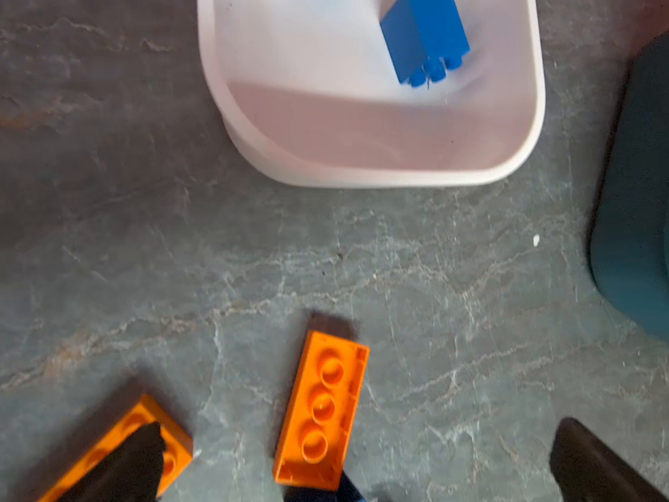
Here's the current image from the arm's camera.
If you spun the picture half a turn, which of the blue lego at (422,27) or the orange brick at (333,363) would sit higher in the frame?
The orange brick
If objects were handed over in order from the top of the image to the bottom, which of the blue lego at (422,27) or the orange brick at (333,363) would be handed over first?
The blue lego
